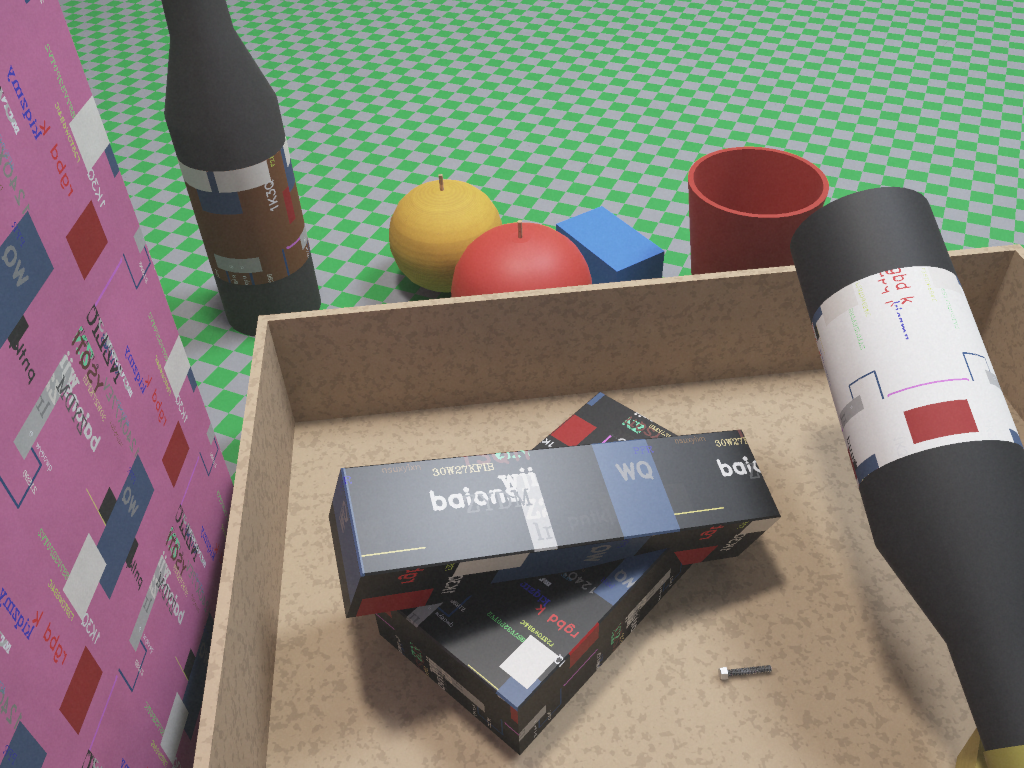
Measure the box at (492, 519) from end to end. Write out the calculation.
True span ≈ 18.7 cm
Opposite edges: (333, 544), (762, 477)
Span in the image = √((762 − 333)² + (544 − 477)²) = 434 px
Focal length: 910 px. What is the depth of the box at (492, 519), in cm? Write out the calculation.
Depth = focal length × true span / span in the image = 910 × 18.7 / 434 = 39.2 cm
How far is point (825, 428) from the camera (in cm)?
48.8
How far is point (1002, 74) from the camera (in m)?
0.801
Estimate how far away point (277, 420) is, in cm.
45.5
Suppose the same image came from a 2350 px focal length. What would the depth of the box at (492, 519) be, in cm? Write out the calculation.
Depth = focal length × true span / span in the image = 2350 × 18.7 / 434 = 101.3 cm
